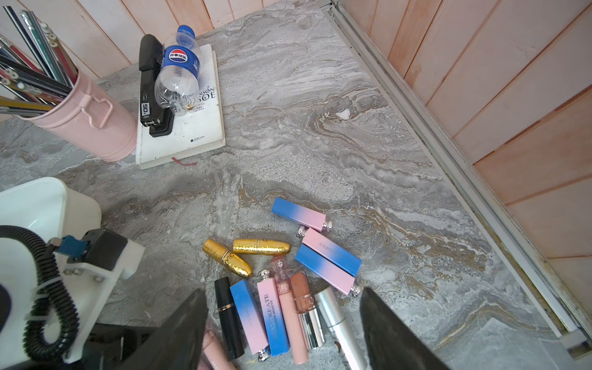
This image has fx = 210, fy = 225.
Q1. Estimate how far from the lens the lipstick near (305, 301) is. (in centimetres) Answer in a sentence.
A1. The lipstick near (305, 301) appears at a camera distance of 23.3 cm.

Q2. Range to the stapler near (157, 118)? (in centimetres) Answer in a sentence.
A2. Measured from the camera, the stapler near (157, 118) is 33.1 cm away.

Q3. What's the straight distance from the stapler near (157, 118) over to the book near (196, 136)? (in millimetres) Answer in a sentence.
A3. distance from the stapler near (157, 118) to the book near (196, 136) is roughly 64 mm

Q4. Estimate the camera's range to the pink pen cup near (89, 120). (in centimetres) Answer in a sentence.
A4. In this image, the depth of the pink pen cup near (89, 120) is roughly 29.5 cm.

